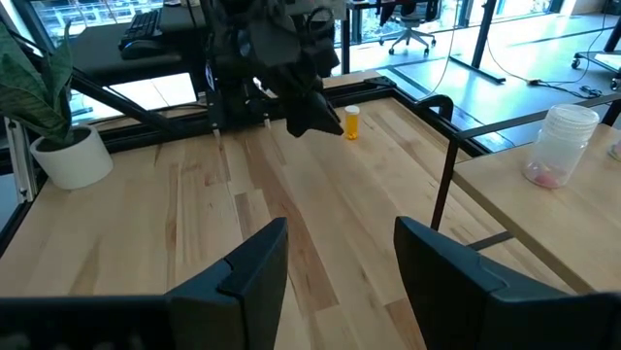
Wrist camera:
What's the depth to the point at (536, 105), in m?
The depth is 2.431 meters.
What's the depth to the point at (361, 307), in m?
The depth is 0.333 meters.
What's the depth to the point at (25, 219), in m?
The depth is 0.469 meters.
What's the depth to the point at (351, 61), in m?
The depth is 3.397 meters.
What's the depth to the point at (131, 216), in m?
The depth is 0.464 meters.
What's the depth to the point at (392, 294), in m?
The depth is 0.343 meters.
